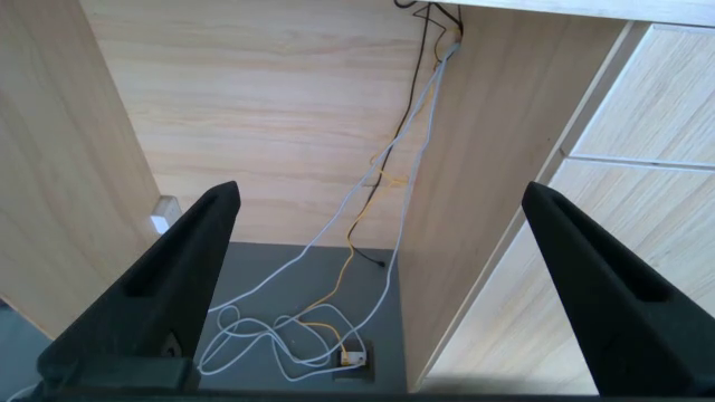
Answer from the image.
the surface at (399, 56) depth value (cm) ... 79.9
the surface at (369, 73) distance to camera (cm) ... 82.6
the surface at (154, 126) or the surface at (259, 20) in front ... surface at (259, 20)
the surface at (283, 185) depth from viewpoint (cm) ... 107.0
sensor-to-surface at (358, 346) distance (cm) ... 105.9
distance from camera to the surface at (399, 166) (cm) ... 100.6
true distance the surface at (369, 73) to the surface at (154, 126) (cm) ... 55.1
